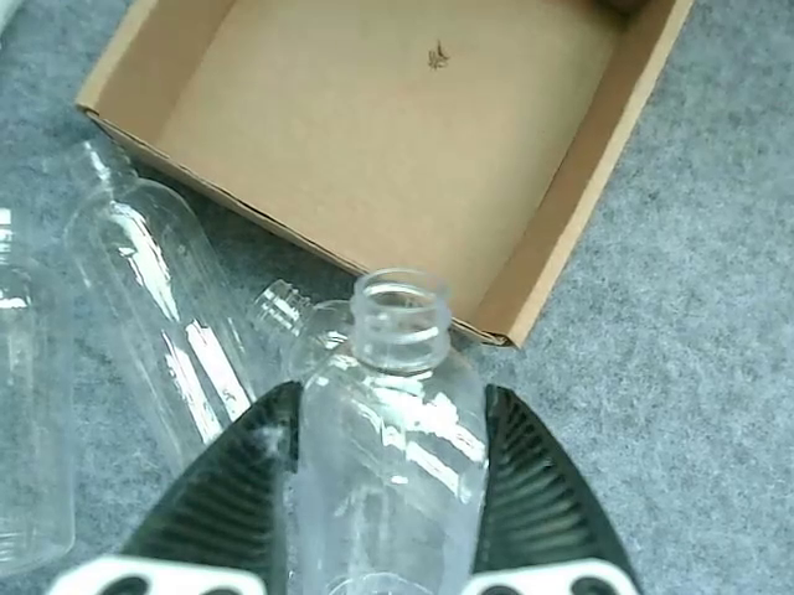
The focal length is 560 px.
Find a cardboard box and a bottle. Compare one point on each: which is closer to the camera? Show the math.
Cardboard box: at (442, 136), depth ≈ 21.8 cm
Bottle: at (392, 459), depth ≈ 11.6 cm
Compare the depths: 11.6 < 21.8
Closer: bottle
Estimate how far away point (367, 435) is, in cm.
11.5
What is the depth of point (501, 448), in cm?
10.4
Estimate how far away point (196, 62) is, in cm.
20.8
